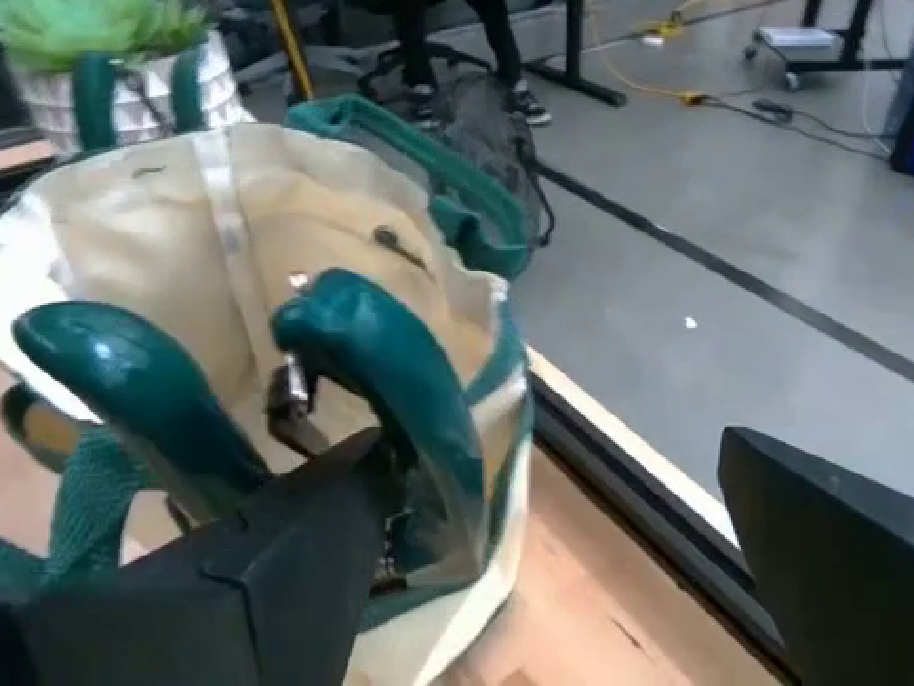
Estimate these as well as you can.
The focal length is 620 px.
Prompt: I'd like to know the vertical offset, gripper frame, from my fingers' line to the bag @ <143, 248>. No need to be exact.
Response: 7 mm up

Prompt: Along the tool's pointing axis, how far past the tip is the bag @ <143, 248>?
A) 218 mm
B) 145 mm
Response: B) 145 mm

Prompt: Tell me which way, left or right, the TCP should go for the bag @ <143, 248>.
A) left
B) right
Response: A) left

